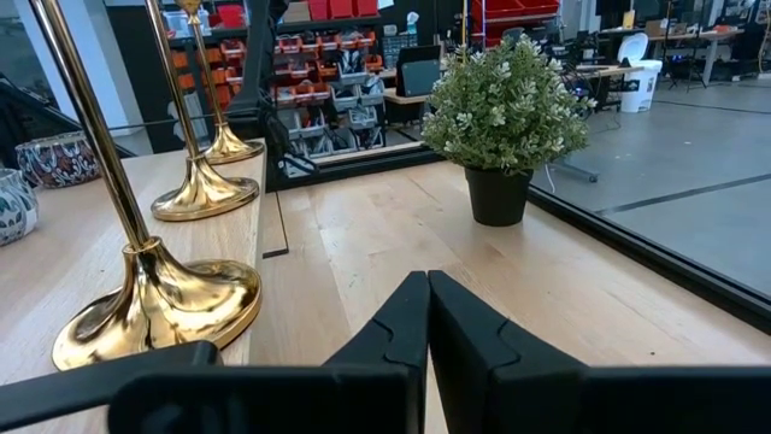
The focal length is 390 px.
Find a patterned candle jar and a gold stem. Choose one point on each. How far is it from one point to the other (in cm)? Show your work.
Patterned candle jar: pixel (57, 160), depth ~ 31.8 cm
Gold stem: pixel (135, 228), depth ~ 12.7 cm
Gap in the image plane ~ 19.8 cm
Depth gap = 31.8 - 12.7 = 19.1 cm
Distance = sqrt(gap in the image plane**2 + depth gap**2) = sqrt(19.8**2 + 19.1**2) = 27.5 cm
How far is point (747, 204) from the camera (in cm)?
240.3
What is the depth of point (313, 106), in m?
2.435
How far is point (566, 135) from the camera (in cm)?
40.9
